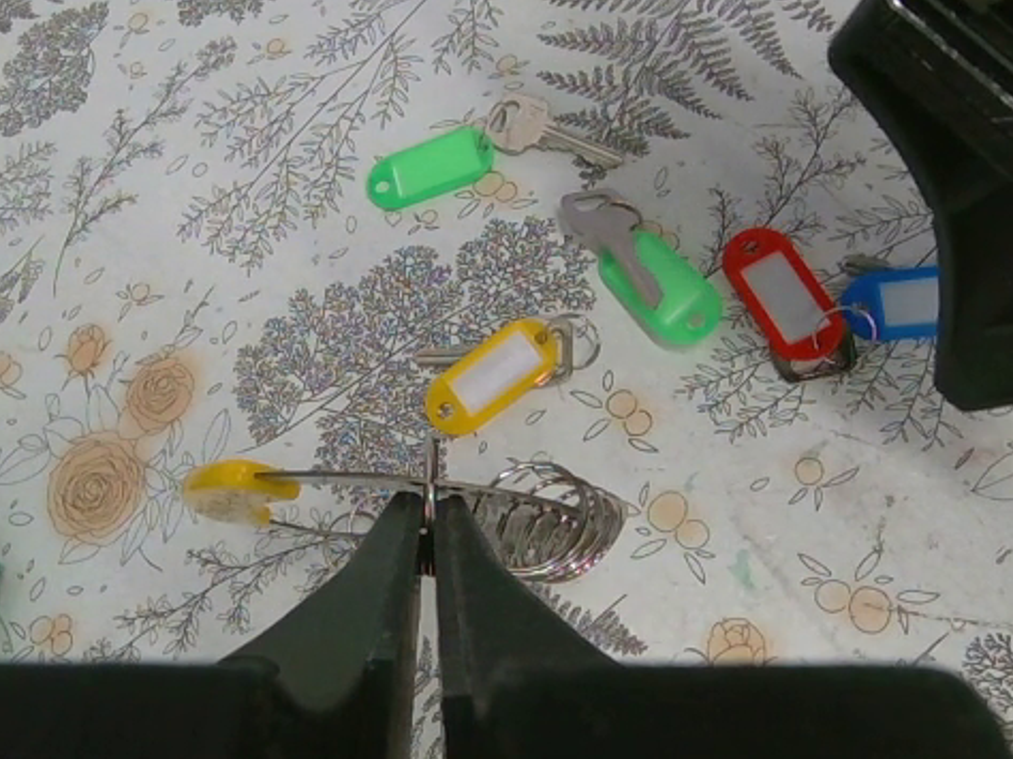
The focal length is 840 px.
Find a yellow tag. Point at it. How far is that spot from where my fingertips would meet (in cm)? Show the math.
Where the fingertips would meet: pixel (424, 510), depth ≈ 14.9 cm
Yellow tag: pixel (518, 358), depth ≈ 26.9 cm
Forward = object depth - fingertip depth = 26.9 - 14.9 = 12.0 cm
Right of the fingertips ≈ 2.7 cm
Down from the fingertips ≈ -3.4 cm
Distance = sqrt(forward^2 + right^2 + down^2) = sqrt(12.0^2 + 2.7^2 + (-3.4)^2) = 12.8 cm
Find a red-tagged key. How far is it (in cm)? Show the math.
Position in the image: (770, 276)
Opposite edges: (744, 234), (822, 356)
Apparent span = sqrt((822 - 744)^2 + (356 - 234)^2) = 145 px
Real span ≈ 4.7 cm
Distance from the camera = focal length * real span / apparent span = 840 * 4.7 / 145 = 27.2 cm
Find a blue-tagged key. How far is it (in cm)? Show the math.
Position in the image: (890, 304)
Opposite edges: (887, 270), (892, 338)
Apparent span = sqrt((892 - 887)^2 + (338 - 270)^2) = 68 px
Real span ≈ 2.2 cm
Distance from the camera = focal length * real span / apparent span = 840 * 2.2 / 68 = 27.2 cm
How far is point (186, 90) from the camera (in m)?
0.343
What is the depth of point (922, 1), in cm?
13.0
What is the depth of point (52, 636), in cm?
28.1
